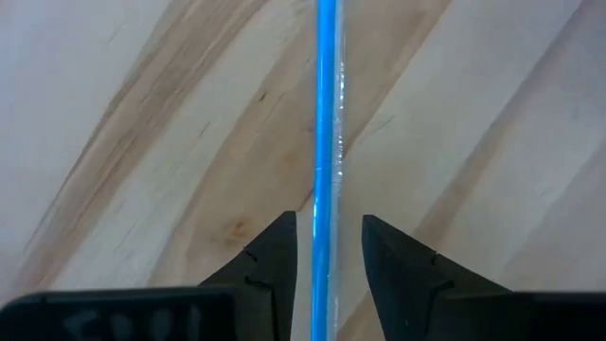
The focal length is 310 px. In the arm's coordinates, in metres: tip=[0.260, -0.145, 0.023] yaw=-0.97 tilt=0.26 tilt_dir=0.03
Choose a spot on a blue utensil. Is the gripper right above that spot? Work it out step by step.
Blue utensil: pixel (326, 142)
Where the gripper would land: (324, 214)
Offset right in the picture ~ 0.000 m
Offset up in the picture ~ 0.029 m
Picture right, in the arm's axes = (cos(yaw), sin(yaw)) = (cos(-0.97), sin(-0.97)) = (0.565, -0.825)
Picture up, in the arm's axes = (-sin(yaw), cos(yaw)) = (0.825, 0.565)
Move = offset right * picture right + offset up * picture up = 0.000 * (0.565, -0.825) + 0.029 * (0.825, 0.565) = (0.024, 0.016) m
New position = tip + move = (0.260, -0.145) + (0.024, 0.016) = (0.284, -0.129) m
Distance to move = sqrt(0.024**2 + 0.016**2) = 0.029 m
Lined up (within 0.02 m)? 0.029 >= 0.02, so no
